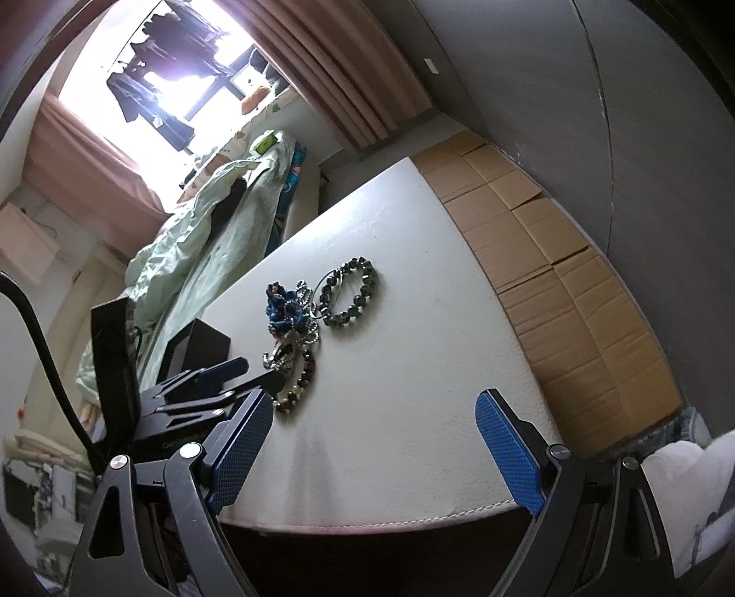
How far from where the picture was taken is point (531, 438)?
0.238ft

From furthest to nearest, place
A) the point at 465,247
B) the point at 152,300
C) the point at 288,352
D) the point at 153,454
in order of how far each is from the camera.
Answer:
the point at 152,300
the point at 288,352
the point at 465,247
the point at 153,454

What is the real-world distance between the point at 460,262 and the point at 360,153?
171.5 centimetres

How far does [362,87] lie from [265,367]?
1.554m

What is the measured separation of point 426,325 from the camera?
183mm

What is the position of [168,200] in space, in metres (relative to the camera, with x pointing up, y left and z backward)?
(0.866, 1.509, -1.582)

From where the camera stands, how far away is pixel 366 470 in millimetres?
154

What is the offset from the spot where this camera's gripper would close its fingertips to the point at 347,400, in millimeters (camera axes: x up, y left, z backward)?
(-22, 18, -63)

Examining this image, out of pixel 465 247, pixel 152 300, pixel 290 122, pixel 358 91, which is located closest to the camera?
pixel 465 247

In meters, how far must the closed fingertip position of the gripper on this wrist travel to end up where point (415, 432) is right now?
0.043

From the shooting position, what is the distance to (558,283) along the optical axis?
552mm

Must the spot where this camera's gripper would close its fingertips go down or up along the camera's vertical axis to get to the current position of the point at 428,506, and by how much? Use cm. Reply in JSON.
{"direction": "down", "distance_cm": 6.2}

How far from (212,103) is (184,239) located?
217.3 centimetres

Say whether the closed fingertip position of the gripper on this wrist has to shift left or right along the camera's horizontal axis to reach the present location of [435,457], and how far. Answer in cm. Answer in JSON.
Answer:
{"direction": "right", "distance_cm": 3.3}

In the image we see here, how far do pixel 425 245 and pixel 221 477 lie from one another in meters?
0.205

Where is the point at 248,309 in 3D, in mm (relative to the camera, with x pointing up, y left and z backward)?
(10, 163, -355)

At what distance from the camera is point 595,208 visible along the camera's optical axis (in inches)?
17.90

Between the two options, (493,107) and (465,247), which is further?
(493,107)

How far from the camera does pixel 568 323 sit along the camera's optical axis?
502 mm

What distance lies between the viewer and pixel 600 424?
0.373 meters

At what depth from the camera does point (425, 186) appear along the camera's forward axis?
0.842ft

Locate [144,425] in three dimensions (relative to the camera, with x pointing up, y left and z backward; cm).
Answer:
(-7.1, 14.9, -13.2)

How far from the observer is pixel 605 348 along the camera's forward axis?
1.401 ft

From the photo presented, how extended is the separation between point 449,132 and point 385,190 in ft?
4.054

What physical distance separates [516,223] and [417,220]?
61.9cm

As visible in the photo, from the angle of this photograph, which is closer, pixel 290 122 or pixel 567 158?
pixel 567 158

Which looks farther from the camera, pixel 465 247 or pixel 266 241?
pixel 266 241
